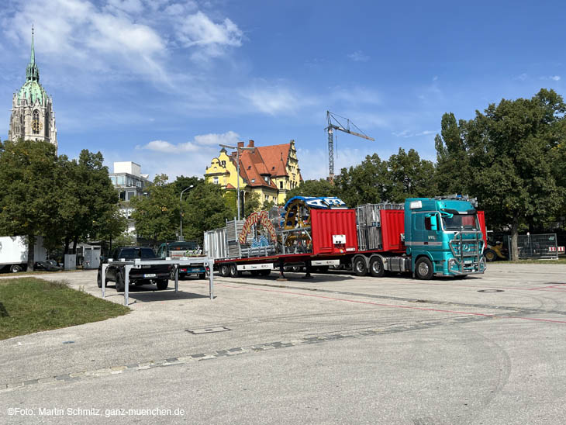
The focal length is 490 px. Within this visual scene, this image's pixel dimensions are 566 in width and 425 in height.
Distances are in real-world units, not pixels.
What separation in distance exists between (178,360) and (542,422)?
4.54 meters

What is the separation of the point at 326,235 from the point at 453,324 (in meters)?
11.4

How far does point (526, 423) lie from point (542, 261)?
34.4 meters

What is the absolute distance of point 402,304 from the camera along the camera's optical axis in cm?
1259

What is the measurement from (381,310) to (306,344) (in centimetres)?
426

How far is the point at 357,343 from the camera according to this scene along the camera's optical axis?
7.71 metres

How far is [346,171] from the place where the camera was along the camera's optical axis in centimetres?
5009

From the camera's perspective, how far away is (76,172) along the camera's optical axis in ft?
138

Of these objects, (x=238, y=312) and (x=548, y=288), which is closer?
(x=238, y=312)

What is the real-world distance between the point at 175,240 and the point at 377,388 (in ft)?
173

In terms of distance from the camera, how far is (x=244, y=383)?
5.56 metres

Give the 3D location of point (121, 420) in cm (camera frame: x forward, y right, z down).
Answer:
(443, -146, 188)

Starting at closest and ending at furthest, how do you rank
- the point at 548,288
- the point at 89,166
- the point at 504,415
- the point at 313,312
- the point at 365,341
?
the point at 504,415 < the point at 365,341 < the point at 313,312 < the point at 548,288 < the point at 89,166

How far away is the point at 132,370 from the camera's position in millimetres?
6348

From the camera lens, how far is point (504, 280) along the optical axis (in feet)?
64.3

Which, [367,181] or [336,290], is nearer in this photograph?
[336,290]

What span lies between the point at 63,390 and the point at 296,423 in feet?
9.32

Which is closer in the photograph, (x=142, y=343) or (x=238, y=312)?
(x=142, y=343)

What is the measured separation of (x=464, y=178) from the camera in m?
39.7

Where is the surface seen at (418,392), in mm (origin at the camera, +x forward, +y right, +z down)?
(5062, 1394, 1858)

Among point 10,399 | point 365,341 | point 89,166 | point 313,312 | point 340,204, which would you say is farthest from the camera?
point 89,166

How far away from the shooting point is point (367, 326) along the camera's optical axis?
9312mm

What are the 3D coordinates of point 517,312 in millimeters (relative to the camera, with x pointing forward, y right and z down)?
(10578, 5051, 2162)
